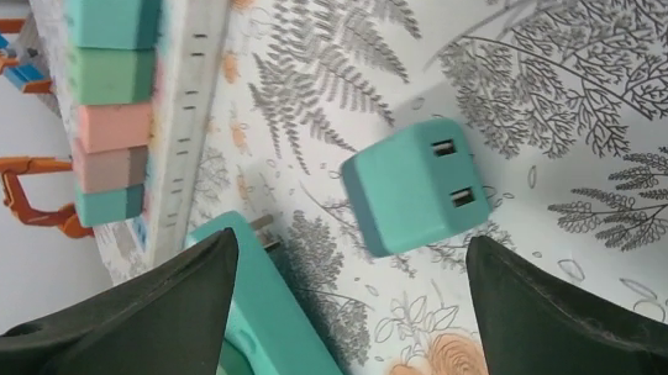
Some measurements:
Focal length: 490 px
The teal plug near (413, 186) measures 4.9 centimetres across.
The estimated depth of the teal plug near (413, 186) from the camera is 16.3 centimetres.
